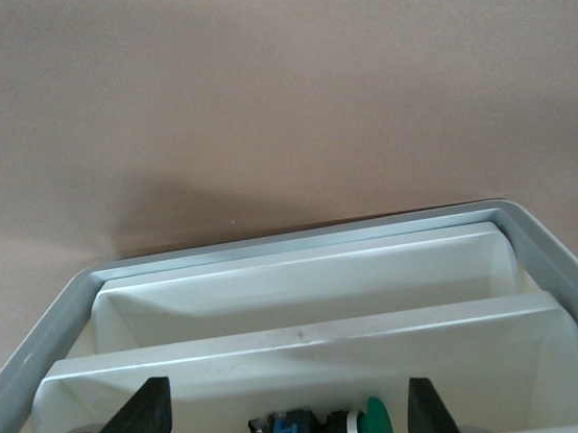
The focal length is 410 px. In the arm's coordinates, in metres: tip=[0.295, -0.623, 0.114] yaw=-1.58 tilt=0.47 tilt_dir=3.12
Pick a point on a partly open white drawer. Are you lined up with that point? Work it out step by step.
Partly open white drawer: at (312, 349)
Spot straight below the gripper: (289, 401)
Offset right in the picture ≈ 0.009 m
Offset up in the picture ≈ -0.002 m
Picture right, in the arm's axes = (cos(yaw), sin(yaw)) = (cos(-1.58), sin(-1.58)) = (-0.009, -1.000)
Picture up, in the arm's axes = (-sin(yaw), cos(yaw)) = (1.000, -0.009)
Move = offset right × picture right + offset up × picture up = 0.009 × (-0.009, -1.000) + (-0.002) × (1.000, -0.009) = (-0.002, -0.009) m
Target = tip + move = (0.295, -0.623) + (-0.002, -0.009) = (0.293, -0.632) m
Length of the move = √((-0.002)² + (-0.009)²) = 0.009 m
Lined up (within 0.02 m)? 0.009 < 0.02, so yes
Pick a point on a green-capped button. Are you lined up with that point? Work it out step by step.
Green-capped button: at (322, 430)
Spot straight below the gripper: (289, 401)
Offset right in the picture ≈ 0.013 m
Offset up in the picture ≈ -0.058 m
Picture right, in the arm's axes = (cos(yaw), sin(yaw)) = (cos(-1.58), sin(-1.58)) = (-0.009, -1.000)
Picture up, in the arm's axes = (-sin(yaw), cos(yaw)) = (1.000, -0.009)
Move = offset right × picture right + offset up × picture up = 0.013 × (-0.009, -1.000) + (-0.058) × (1.000, -0.009) = (-0.058, -0.012) m
Target = tip + move = (0.295, -0.623) + (-0.058, -0.012) = (0.237, -0.635) m
Length of the move = √((-0.058)² + (-0.012)²) = 0.059 m
Lined up (within 0.02 m)? 0.059 ≥ 0.02, so no
